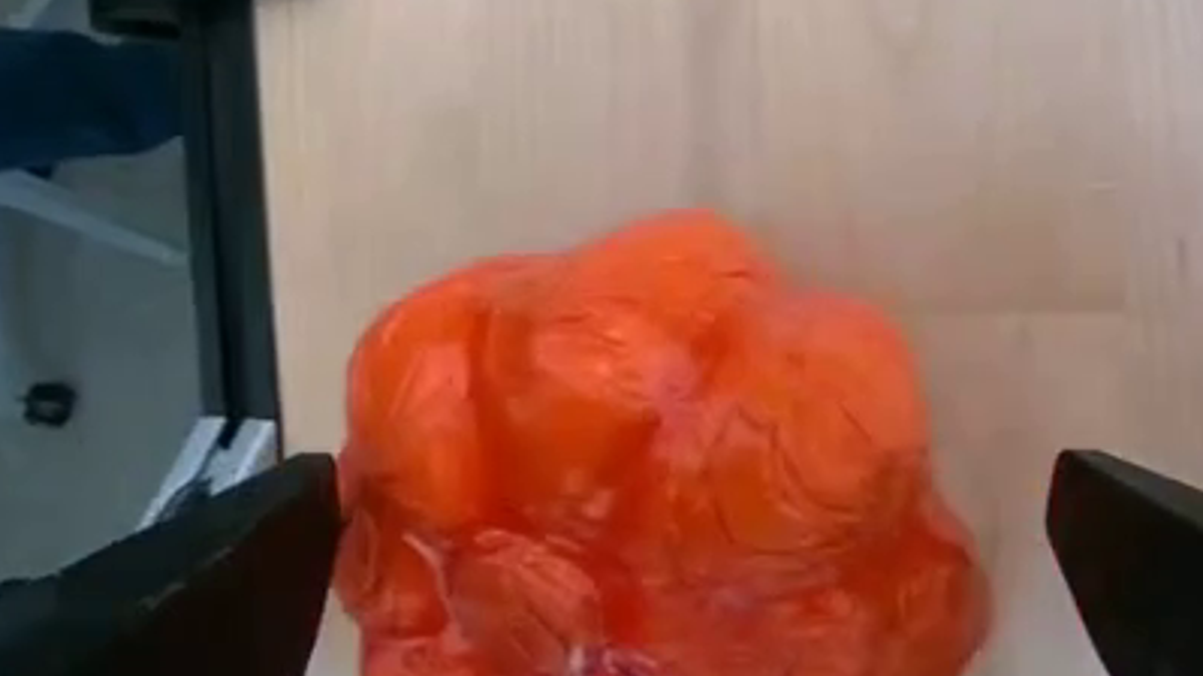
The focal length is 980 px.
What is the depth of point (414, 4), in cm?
16.2
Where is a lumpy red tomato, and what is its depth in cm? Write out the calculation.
Pixel: (640, 378)
Opposite edges: (353, 622), (930, 457)
Size in pixels = √((930 - 353)² + (622 - 457)²) = 600 px
Real size ≈ 6.7 cm
Depth = focal length · real size / size in pixels = 980 · 6.7 / 600 = 10.9 cm
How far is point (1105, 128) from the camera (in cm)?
12.2
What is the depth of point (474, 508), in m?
0.106
